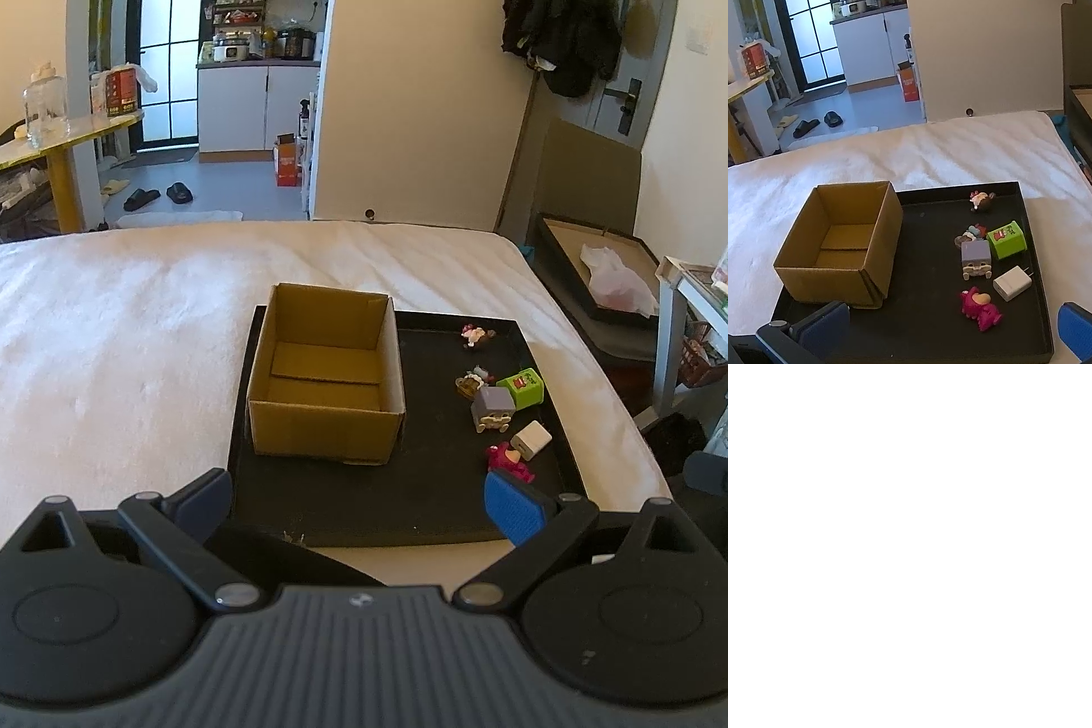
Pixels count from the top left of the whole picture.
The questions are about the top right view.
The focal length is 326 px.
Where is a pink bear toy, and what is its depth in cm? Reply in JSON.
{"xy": [980, 309], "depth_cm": 44.3}
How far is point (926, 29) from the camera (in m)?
1.56
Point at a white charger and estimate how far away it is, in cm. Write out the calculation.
Pixel: (1012, 283)
Opposite edges: (998, 293), (1026, 273)
Size in the image = sqrt((1026 - 998)^2 + (293 - 273)^2) = 34 px
Real size: about 5.3 cm
Distance = focal length * real size / size in the image = 326 * 5.3 / 34 = 50.8 cm
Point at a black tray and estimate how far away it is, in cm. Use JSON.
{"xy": [926, 330], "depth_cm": 45.0}
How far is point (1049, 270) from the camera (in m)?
0.50
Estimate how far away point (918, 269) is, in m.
0.54
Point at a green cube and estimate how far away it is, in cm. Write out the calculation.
Pixel: (1007, 239)
Opposite edges: (992, 248), (1024, 233)
Size in the image = sqrt((1024 - 992)^2 + (248 - 233)^2) = 35 px
Real size: about 5.5 cm
Distance = focal length * real size / size in the image = 326 * 5.5 / 35 = 51.2 cm
